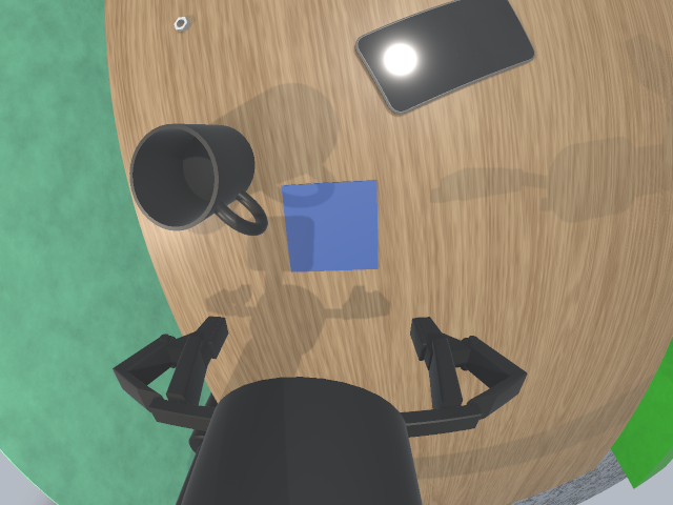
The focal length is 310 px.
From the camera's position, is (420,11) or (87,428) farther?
(87,428)

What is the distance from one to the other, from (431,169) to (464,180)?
32mm

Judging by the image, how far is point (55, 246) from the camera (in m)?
0.394

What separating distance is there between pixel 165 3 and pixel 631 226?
22.46 inches

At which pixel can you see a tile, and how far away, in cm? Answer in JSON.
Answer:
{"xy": [331, 225], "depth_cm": 27.1}

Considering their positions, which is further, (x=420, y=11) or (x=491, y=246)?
(x=491, y=246)

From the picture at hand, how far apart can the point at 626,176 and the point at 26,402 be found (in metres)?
0.880

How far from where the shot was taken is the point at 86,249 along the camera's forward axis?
1.562 feet

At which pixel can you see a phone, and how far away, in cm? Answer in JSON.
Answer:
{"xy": [443, 51], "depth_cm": 20.5}

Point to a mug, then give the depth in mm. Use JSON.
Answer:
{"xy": [187, 177], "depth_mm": 257}

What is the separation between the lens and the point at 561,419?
0.379 meters

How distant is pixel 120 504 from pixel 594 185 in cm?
92.7

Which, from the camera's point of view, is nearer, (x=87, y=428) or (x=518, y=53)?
(x=518, y=53)

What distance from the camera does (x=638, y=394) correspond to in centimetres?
37.3

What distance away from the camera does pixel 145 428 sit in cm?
52.9

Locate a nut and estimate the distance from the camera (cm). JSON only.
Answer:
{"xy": [180, 21], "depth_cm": 20.2}

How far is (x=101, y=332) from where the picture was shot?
0.482 meters

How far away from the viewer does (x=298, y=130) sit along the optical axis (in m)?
0.244

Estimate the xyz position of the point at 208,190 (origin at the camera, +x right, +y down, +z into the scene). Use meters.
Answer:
(-0.116, -0.056, 0.261)

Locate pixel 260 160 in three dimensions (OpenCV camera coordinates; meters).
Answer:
(-0.066, -0.080, 0.254)

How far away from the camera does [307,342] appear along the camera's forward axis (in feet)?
1.055
